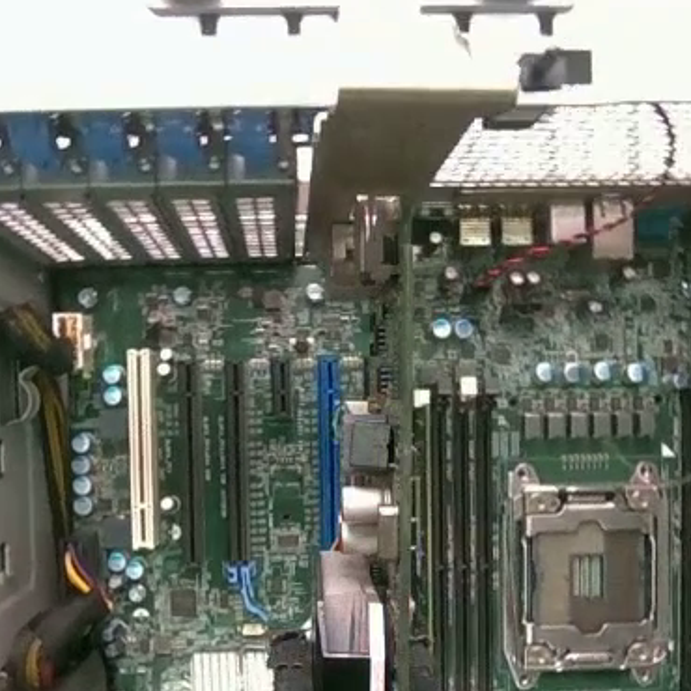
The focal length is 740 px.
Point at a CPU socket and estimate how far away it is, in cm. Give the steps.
Location: (591, 566)
Opposite edges: (587, 486), (587, 669)
Apparent size = 669 − 486 = 183 px
Real size ≈ 8.3 cm
Distance = focal length × real size / apparent size = 740 × 8.3 / 183 = 33.6 cm
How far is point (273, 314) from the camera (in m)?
0.328
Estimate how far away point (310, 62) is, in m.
0.177
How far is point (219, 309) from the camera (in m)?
0.327
